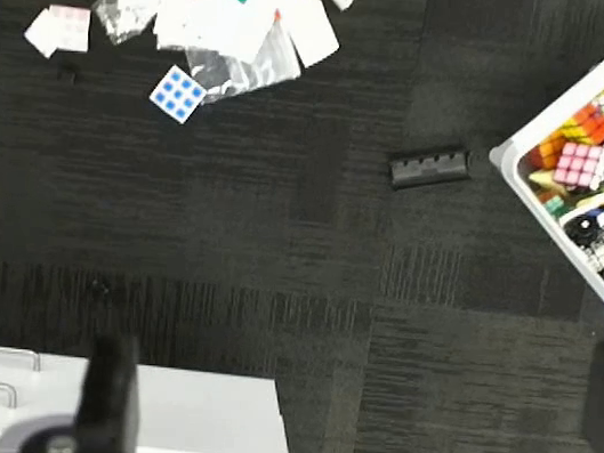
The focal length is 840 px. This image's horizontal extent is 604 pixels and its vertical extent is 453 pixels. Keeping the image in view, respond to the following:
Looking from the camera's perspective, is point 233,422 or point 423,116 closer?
point 233,422

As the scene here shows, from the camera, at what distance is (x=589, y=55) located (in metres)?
1.329

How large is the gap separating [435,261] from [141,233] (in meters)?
0.473

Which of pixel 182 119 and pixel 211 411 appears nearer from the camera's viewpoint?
pixel 211 411

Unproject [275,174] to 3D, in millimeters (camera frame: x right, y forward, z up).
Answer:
(-43, 1318, 81)

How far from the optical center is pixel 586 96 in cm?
124.4

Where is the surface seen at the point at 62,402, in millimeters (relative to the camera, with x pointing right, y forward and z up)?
(-310, 1045, -227)

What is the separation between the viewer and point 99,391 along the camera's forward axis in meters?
0.128

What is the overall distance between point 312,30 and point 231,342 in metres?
0.506

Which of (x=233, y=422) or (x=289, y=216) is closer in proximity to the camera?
(x=233, y=422)

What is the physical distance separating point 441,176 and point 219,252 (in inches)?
14.37

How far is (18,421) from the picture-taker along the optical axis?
962 mm

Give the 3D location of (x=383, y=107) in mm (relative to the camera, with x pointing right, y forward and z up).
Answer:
(120, 1314, 179)

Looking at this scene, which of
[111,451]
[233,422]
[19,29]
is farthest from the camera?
[19,29]

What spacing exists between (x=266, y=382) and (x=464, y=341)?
1.169ft

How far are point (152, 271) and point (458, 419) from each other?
22.44 inches

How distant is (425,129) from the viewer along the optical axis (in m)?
1.327

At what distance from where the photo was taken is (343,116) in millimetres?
1310

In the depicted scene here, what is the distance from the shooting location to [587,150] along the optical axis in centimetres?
124.9

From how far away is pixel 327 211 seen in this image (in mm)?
1337

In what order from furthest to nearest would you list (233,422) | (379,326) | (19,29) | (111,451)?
1. (379,326)
2. (19,29)
3. (233,422)
4. (111,451)

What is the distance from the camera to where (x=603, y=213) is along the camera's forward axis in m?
1.262

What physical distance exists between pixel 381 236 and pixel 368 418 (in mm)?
311
